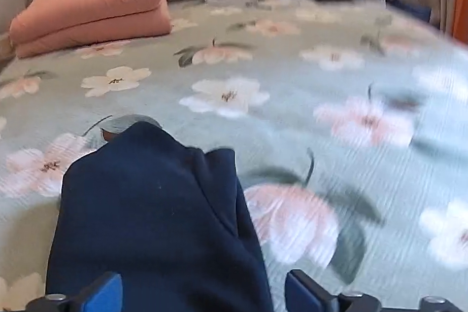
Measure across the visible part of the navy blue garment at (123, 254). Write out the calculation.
Physical size ≈ 23.5 cm
Endpoints: (47, 271), (253, 225)
Size in the image = √((253 - 47)² + (271 - 225)²) = 211 px
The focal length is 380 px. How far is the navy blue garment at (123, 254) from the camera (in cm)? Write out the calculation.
Distance = focal length · physical size / size in the image = 380 · 23.5 / 211 = 42.3 cm
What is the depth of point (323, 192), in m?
0.540
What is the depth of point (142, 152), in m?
0.513
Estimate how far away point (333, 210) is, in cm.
50.8
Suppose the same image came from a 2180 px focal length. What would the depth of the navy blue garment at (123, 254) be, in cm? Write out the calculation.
Distance = focal length · physical size / size in the image = 2180 · 23.5 / 211 = 242.8 cm
